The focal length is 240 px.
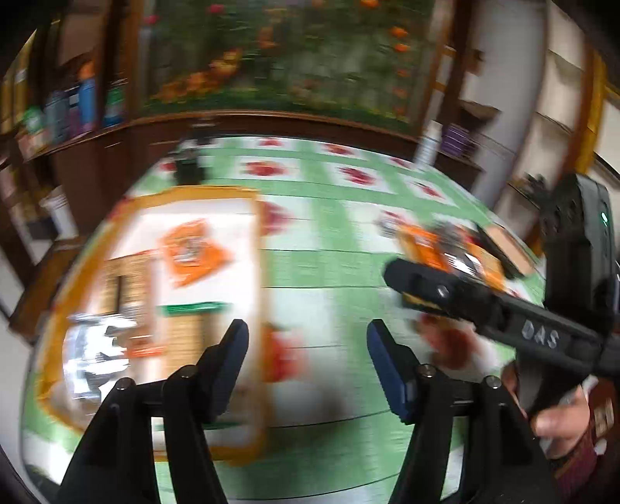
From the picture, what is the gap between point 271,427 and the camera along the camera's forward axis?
0.144 metres

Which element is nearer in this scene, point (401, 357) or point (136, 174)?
point (401, 357)

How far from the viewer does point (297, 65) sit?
3.286ft

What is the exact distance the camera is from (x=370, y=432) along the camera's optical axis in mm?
148

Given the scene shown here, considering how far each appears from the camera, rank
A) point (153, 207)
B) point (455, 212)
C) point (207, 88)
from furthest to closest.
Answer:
point (207, 88) > point (455, 212) > point (153, 207)

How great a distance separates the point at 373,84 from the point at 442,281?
153.8 cm

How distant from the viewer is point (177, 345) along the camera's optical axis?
0.159m

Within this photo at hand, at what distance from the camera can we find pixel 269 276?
0.254 m

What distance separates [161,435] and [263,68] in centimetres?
146.2

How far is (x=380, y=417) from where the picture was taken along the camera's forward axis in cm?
15.8

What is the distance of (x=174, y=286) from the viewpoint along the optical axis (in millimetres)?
217

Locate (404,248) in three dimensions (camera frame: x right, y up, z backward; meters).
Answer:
(0.141, 0.018, -0.327)

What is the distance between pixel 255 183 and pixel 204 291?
0.827 ft

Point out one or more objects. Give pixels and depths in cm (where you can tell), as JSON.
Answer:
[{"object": "flower mural", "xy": [291, 58], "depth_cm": 96.0}, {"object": "silver packet", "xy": [97, 356]}, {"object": "orange-rimmed tray", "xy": [217, 191], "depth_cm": 29.5}, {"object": "orange snack packet", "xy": [193, 252], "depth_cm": 24.2}]

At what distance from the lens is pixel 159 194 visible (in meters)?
0.277

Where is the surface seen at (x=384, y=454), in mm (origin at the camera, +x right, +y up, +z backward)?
(60, -151, -133)

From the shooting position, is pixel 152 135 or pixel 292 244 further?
pixel 152 135

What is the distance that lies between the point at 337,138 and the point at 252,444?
144.0 centimetres
